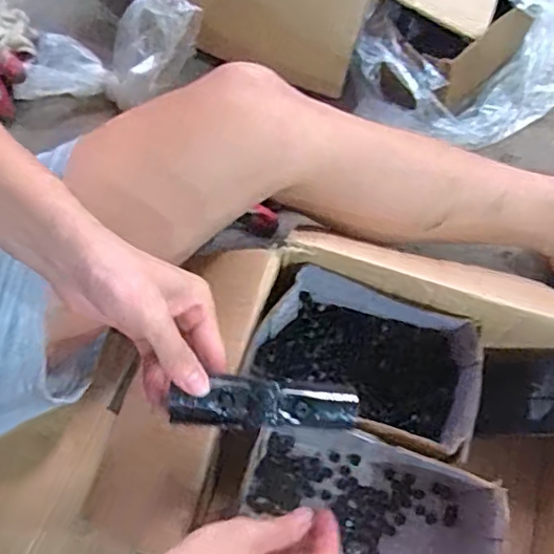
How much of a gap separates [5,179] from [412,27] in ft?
1.648

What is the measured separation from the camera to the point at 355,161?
1.893ft

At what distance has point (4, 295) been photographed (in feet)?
1.610

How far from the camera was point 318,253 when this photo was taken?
0.540 metres

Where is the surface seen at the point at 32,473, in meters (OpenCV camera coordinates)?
(-0.237, 0.190, 0.585)

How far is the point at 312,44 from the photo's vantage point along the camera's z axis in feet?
2.360

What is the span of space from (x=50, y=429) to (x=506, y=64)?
67.9 centimetres

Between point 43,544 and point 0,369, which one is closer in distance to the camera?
point 0,369

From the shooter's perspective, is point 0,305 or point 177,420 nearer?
point 177,420

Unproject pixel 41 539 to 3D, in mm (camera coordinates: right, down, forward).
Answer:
(-218, 244, 562)

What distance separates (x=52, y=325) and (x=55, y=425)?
13.8 cm

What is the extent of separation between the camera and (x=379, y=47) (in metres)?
0.690

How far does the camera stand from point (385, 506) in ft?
1.893

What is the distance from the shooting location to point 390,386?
587 mm

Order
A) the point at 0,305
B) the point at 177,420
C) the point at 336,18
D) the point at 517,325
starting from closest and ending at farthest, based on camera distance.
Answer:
the point at 177,420
the point at 0,305
the point at 517,325
the point at 336,18

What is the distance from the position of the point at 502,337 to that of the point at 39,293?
1.373 ft

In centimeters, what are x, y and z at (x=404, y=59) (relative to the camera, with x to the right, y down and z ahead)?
(14.3, -24.5, 68.2)

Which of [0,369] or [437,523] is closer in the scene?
[0,369]

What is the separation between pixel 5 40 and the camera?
76.1cm

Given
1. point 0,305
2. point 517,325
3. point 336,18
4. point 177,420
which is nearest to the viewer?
point 177,420

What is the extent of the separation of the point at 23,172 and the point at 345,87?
1.503ft

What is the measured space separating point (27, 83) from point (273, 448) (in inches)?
19.81

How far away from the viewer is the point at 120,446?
0.606 meters
